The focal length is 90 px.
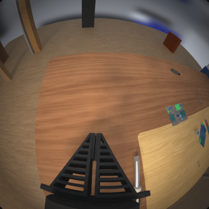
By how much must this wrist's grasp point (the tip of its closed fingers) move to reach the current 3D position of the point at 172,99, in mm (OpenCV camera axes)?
(213, -53, 112)

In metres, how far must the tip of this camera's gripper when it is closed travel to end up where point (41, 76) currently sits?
1.282

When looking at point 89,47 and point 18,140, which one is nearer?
point 18,140

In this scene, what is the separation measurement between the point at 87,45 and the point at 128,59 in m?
1.478

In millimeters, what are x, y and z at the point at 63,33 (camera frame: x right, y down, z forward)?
(-1052, -1788, 1632)

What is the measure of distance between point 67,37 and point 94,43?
2.487ft

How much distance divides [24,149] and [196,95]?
4.474 ft

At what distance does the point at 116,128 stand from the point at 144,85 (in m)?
0.140

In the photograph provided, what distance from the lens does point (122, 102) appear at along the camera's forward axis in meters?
0.193

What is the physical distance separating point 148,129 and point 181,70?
0.373 m

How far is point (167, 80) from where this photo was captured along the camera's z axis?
0.811 ft

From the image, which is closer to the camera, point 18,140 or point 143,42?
point 18,140

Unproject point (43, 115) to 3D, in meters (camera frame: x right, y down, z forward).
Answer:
(-0.131, 0.024, 0.162)

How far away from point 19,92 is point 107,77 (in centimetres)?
134.9

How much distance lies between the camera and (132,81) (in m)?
0.222

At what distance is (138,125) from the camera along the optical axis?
0.568ft

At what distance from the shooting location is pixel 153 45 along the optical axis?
171.9 cm

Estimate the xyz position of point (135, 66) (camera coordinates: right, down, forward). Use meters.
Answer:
(0.095, -0.117, 0.252)

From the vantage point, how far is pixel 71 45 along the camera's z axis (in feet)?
4.418

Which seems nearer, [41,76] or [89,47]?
[41,76]

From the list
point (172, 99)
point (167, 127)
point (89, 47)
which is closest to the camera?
point (167, 127)

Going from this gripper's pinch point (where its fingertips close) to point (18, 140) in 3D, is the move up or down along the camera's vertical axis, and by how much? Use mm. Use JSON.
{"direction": "down", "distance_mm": 354}

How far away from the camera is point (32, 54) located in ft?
3.966

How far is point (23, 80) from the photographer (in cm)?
94.0

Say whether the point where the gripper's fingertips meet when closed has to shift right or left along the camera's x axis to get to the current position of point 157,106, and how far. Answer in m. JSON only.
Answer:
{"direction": "right", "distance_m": 0.141}

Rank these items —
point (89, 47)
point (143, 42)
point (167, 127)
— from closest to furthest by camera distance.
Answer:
point (167, 127) → point (89, 47) → point (143, 42)

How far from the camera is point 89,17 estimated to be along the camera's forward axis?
157.8 centimetres
